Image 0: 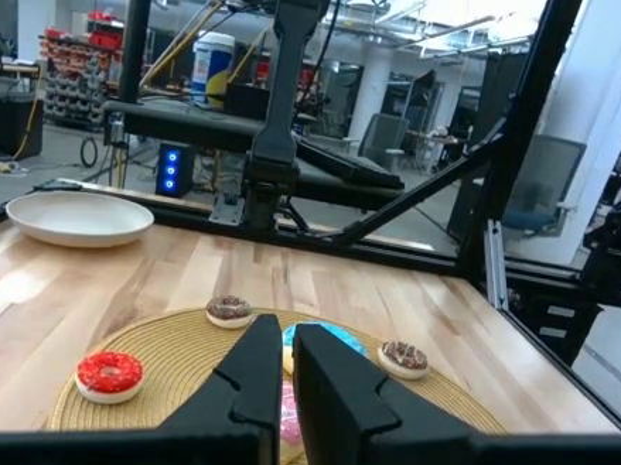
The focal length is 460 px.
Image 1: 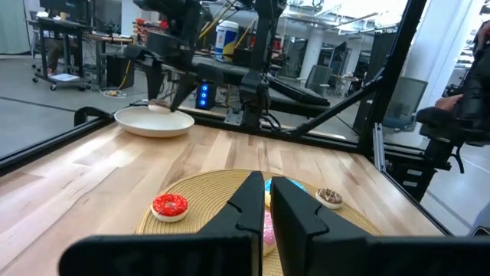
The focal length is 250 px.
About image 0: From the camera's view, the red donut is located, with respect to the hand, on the left.
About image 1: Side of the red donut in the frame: left.
